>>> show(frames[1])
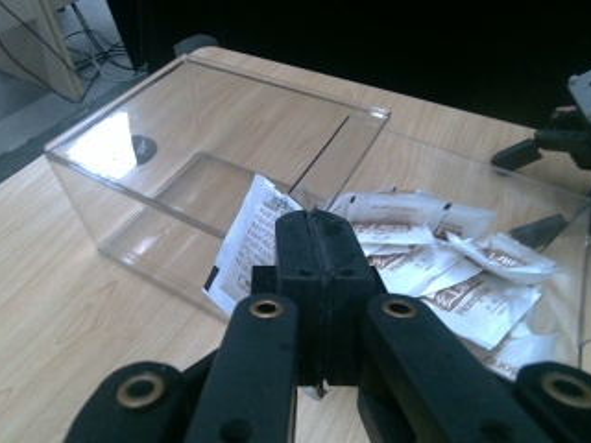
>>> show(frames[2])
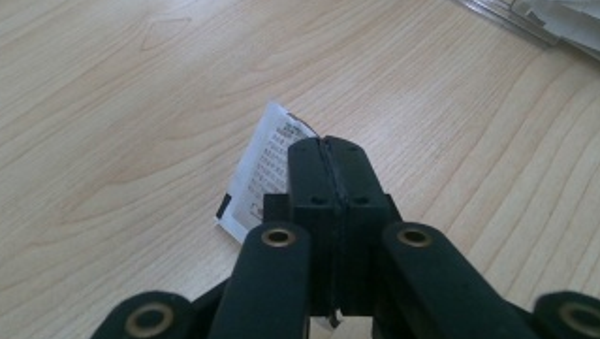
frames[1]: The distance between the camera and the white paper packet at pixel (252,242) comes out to 14 cm.
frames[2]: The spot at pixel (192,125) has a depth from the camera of 18 cm.
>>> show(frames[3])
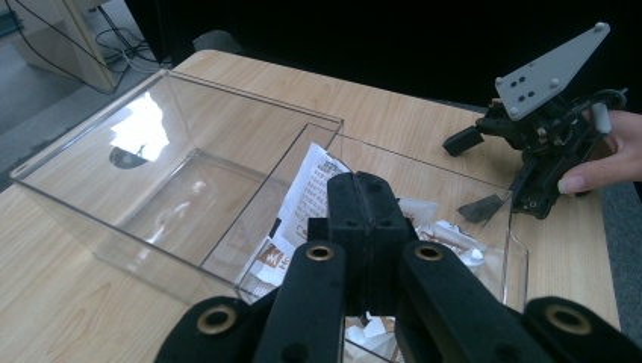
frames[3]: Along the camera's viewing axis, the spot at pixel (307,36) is 104 cm out.
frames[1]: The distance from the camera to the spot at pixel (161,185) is 39 cm.
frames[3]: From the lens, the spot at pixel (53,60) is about 141 cm away.
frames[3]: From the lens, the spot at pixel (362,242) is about 8 cm away.
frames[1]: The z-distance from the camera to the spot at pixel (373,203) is 29 cm.
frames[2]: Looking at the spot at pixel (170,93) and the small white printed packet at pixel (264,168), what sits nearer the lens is the small white printed packet at pixel (264,168).
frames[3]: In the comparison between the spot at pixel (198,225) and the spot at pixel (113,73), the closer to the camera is the spot at pixel (198,225).
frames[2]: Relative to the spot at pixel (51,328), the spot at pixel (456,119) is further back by 5 cm.
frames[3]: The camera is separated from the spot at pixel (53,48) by 135 cm.
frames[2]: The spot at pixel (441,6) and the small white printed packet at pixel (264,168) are 16 cm apart.
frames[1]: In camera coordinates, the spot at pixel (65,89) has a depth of 147 cm.
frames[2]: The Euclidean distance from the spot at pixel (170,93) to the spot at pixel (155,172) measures 4 cm.
